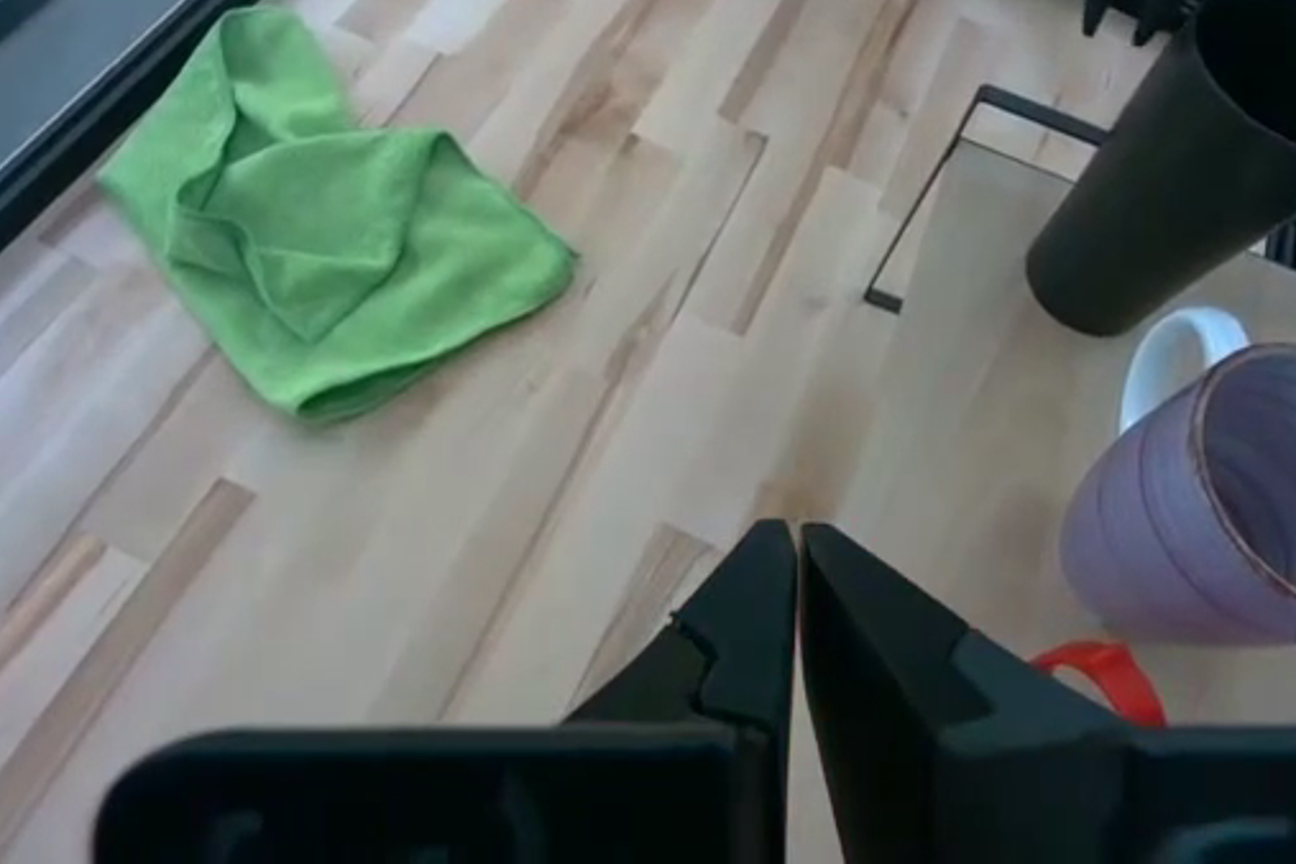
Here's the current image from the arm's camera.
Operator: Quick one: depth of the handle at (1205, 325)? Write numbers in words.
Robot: Twenty-eight centimetres.
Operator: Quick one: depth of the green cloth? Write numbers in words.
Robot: Forty-eight centimetres.
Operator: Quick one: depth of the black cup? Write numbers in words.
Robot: Twenty-five centimetres.
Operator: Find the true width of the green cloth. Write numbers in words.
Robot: Sixteen centimetres.
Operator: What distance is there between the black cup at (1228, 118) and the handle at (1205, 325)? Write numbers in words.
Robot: Seven centimetres.
